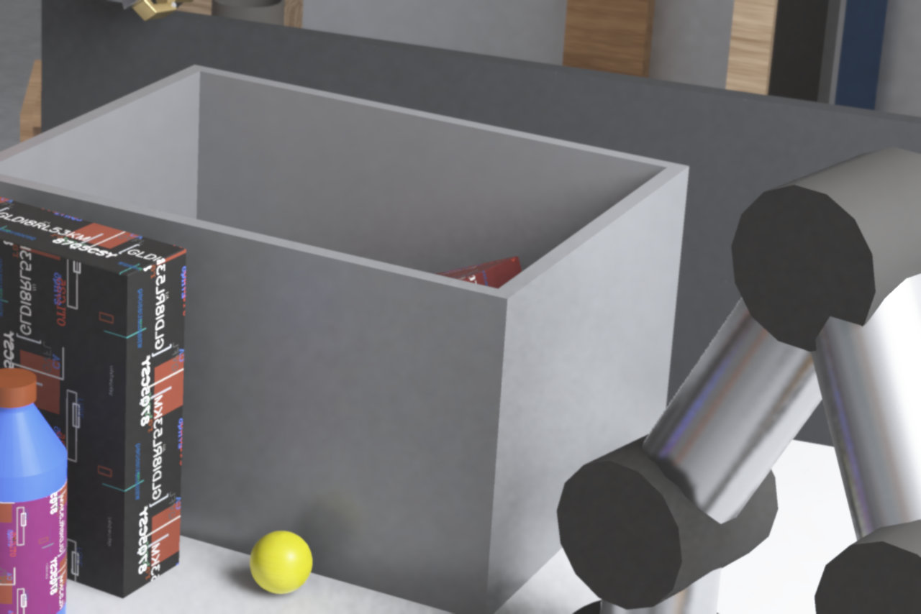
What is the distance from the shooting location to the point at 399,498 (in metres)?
1.676

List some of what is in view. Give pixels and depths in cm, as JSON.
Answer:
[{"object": "ball", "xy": [280, 562], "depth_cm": 167.3}]

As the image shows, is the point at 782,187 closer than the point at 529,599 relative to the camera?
Yes

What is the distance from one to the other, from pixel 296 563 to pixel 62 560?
15.1 centimetres

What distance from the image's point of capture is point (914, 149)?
222.1 centimetres

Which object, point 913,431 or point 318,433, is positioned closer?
point 913,431

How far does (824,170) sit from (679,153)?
2.815 feet

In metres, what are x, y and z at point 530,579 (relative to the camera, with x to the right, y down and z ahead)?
(0.046, 0.178, 1.735)

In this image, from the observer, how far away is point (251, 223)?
6.598ft

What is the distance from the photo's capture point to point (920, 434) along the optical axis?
1360 mm

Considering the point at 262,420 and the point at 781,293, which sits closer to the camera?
the point at 781,293

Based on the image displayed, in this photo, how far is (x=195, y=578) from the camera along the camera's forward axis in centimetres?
170.8

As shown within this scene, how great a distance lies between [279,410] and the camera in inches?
66.74

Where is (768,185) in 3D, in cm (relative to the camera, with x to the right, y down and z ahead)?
(26.3, -10.4, 226.9)

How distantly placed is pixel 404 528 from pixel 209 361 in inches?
6.56

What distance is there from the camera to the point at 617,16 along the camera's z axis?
4.971m

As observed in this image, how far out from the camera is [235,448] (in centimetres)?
172.0

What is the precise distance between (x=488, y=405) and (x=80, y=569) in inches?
11.25
